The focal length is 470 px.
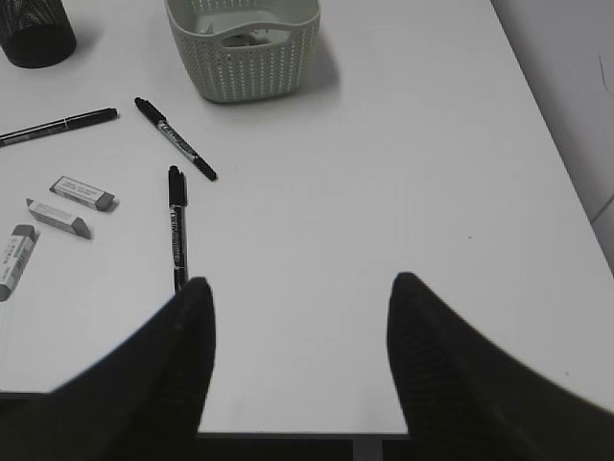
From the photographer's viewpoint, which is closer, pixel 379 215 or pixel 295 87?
pixel 379 215

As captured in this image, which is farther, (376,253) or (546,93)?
(546,93)

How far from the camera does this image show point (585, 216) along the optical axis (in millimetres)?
438

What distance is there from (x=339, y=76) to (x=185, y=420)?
499mm

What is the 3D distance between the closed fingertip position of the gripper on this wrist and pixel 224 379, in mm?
243

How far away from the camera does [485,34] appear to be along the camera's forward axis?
0.604 metres

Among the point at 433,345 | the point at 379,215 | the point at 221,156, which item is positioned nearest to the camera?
the point at 433,345

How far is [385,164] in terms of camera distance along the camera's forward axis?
46.8 centimetres

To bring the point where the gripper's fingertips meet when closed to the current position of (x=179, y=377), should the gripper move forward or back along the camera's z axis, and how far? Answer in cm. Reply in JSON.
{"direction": "back", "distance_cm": 3.0}

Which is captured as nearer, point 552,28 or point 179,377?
point 179,377

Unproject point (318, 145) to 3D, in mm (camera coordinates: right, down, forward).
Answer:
(11, -68, 481)

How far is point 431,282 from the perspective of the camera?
389 millimetres

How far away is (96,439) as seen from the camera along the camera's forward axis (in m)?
0.059

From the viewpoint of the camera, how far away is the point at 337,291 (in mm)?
381

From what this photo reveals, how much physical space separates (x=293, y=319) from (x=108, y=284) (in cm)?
15.1

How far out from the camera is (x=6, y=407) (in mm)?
337

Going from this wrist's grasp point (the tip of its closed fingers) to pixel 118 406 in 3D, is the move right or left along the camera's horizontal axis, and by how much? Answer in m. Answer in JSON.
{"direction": "left", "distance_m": 0.026}

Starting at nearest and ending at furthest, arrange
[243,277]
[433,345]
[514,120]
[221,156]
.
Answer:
1. [433,345]
2. [243,277]
3. [221,156]
4. [514,120]

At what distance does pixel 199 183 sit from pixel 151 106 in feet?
0.382

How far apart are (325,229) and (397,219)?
6.7 centimetres

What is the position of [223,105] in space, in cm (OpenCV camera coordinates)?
(-9.3, -11.6, 51.3)

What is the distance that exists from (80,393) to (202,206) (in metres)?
0.364

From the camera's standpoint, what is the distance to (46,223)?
1.344 ft

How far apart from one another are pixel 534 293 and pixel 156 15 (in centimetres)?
54.2

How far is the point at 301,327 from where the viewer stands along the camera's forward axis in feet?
1.187

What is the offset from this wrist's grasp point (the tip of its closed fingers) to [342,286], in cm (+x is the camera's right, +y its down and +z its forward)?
(2.8, 3.5, 26.3)

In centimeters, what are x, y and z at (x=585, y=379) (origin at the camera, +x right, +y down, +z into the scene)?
(20.2, 12.2, 34.6)
